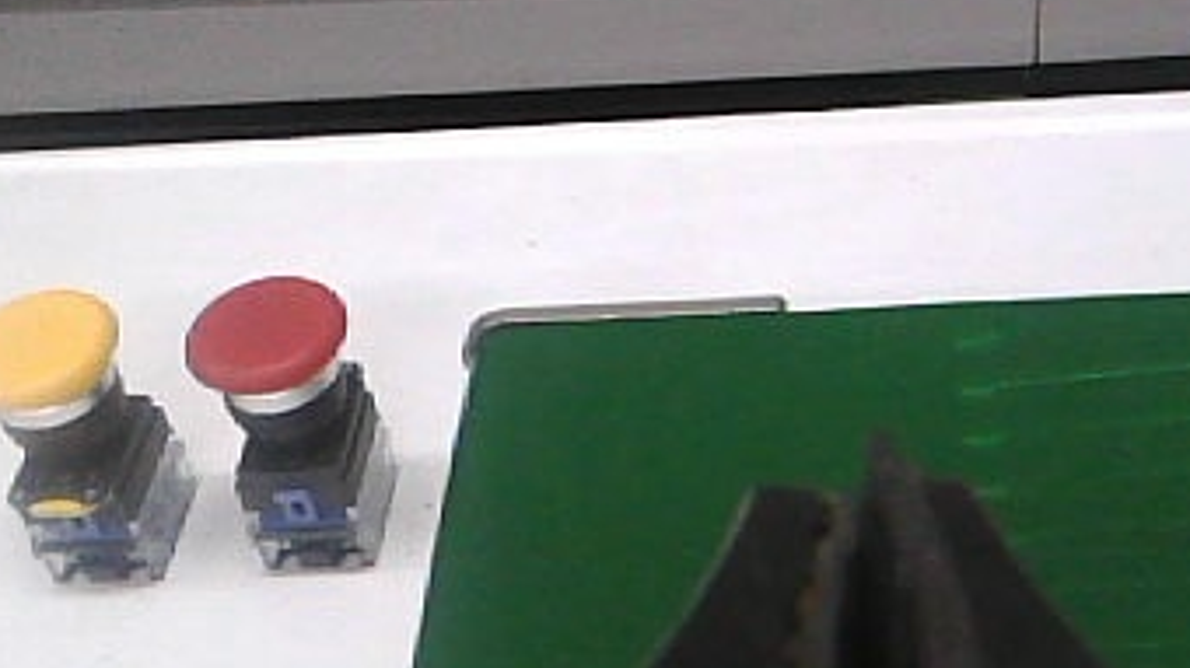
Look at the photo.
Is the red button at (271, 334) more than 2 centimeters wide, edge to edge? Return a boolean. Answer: True
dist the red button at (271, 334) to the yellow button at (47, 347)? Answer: About 5.3 centimeters apart.
